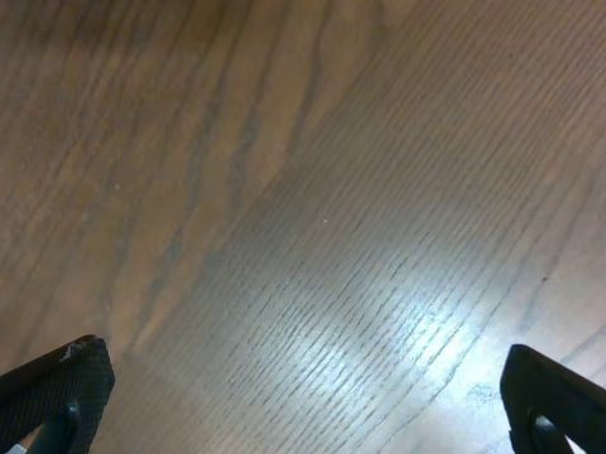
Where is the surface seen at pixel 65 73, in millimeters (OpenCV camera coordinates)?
(-115, -74, 195)

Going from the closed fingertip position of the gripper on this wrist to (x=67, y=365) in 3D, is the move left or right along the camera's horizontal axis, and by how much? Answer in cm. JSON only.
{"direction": "left", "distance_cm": 4.5}

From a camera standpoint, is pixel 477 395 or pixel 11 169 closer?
pixel 11 169

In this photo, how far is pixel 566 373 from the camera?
0.076m

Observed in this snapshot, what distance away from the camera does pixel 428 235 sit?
0.228 meters

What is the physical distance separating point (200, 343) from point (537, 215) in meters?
0.205

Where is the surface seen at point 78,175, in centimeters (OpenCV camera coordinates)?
(-11.5, -2.6, 20.8)

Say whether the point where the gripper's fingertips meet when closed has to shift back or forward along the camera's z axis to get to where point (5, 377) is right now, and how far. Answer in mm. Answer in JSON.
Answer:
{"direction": "back", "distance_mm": 25}

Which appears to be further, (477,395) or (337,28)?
(477,395)

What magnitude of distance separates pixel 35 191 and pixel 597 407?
9.38 inches

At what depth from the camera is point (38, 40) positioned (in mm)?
191

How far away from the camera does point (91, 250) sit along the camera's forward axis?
0.218m

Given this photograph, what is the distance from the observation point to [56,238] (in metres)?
0.215

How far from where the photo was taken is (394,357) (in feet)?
0.811

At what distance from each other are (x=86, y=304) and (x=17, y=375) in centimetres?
17.1

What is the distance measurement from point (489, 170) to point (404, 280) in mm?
76

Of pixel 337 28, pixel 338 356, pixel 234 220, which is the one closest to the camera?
pixel 337 28

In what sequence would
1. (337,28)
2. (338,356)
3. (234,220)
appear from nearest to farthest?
(337,28) → (234,220) → (338,356)

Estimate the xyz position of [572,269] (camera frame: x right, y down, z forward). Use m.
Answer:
(0.159, 0.025, 0.240)

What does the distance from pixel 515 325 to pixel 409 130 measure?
0.137 metres

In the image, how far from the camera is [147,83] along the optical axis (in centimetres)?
19.9

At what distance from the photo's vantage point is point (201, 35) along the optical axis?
19.5cm

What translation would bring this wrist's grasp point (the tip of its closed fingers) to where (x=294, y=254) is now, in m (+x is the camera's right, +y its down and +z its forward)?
(-0.004, -0.020, 0.131)

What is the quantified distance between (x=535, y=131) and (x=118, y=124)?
0.217 meters

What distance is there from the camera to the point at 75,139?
20.3cm

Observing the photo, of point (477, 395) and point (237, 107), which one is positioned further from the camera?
point (477, 395)

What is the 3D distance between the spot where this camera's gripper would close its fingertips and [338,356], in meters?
0.157
